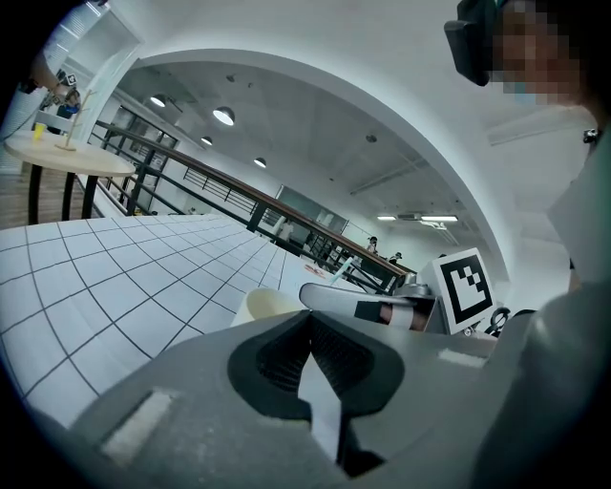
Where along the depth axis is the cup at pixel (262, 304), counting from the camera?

0.163 metres

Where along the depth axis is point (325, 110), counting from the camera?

2.571 metres

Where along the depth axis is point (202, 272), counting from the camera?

0.255 metres

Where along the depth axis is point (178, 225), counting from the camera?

0.347 metres

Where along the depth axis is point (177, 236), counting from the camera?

0.300 metres

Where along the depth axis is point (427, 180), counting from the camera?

2.770 metres

